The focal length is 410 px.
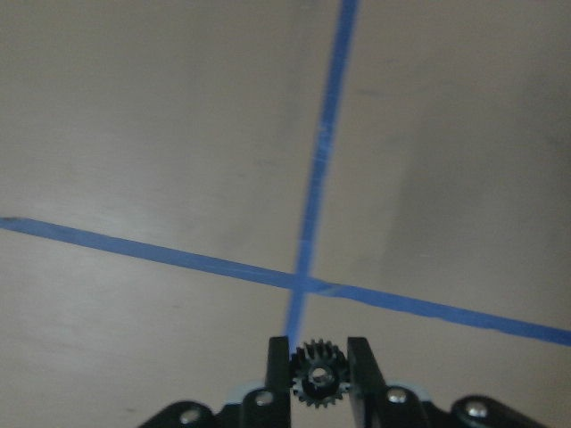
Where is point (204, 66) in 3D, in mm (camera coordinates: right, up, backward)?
(-47, 84, -235)

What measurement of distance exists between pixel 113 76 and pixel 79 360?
178 mm

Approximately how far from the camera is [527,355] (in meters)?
0.26

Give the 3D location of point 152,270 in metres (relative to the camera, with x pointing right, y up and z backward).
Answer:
(-0.083, -0.035, -0.254)

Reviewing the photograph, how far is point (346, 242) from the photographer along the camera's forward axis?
24.8 cm

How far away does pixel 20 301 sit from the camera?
26.0cm

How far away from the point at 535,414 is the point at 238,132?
255mm

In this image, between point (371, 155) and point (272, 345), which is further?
point (371, 155)

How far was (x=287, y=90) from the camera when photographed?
0.772 feet

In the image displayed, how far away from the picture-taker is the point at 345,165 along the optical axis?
241 mm

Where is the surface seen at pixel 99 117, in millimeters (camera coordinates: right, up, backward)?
(-109, 56, -241)

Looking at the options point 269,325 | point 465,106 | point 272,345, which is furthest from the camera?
point 269,325

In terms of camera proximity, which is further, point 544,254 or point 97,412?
point 97,412

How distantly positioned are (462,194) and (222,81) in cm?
15.3

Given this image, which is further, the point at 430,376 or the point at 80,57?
the point at 430,376

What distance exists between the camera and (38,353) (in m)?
0.27

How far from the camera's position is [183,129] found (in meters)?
0.24

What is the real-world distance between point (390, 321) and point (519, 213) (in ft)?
0.32

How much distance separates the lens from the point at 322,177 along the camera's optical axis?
242 mm

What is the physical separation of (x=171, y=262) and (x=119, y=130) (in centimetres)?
8.4

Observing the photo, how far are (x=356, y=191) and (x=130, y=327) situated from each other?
16.4cm

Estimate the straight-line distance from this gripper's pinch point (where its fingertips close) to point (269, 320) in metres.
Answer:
0.10

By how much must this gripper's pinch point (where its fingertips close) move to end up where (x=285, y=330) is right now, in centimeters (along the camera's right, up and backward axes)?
(-1.3, -1.5, -9.7)

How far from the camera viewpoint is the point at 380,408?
106 mm

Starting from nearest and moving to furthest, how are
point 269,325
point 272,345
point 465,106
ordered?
1. point 272,345
2. point 465,106
3. point 269,325

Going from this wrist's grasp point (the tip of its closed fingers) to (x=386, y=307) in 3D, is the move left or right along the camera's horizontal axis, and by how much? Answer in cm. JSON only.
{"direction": "right", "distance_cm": 4.9}

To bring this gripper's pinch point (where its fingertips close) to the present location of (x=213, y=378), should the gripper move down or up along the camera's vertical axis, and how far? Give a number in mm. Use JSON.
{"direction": "down", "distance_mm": 47}
